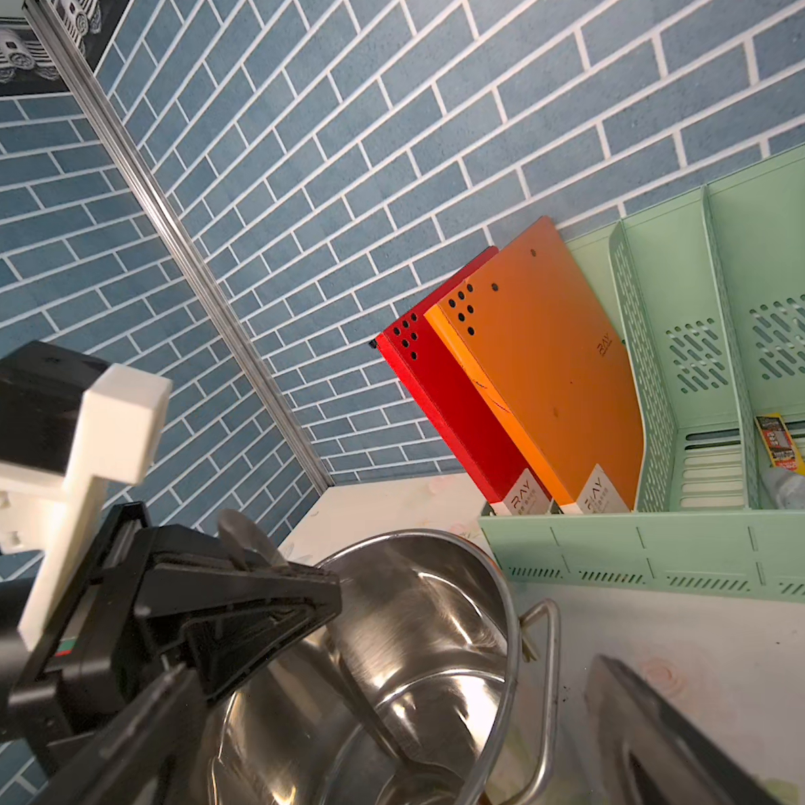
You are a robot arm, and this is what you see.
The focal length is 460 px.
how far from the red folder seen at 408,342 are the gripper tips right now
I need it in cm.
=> about 36.9cm
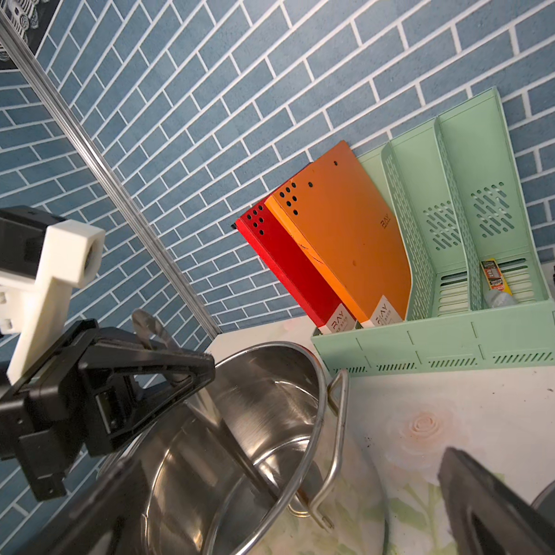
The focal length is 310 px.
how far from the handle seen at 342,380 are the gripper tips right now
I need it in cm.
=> about 19.2cm
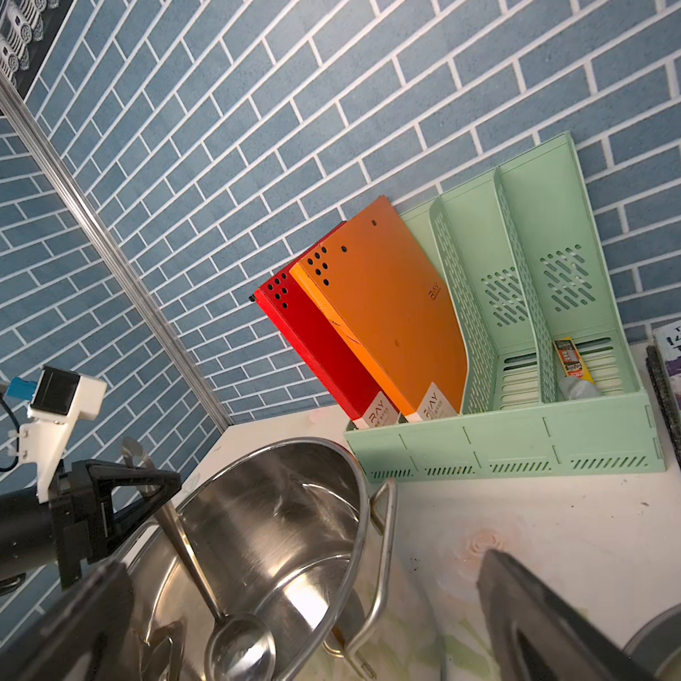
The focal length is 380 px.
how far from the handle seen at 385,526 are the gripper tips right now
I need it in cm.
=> about 18.9cm
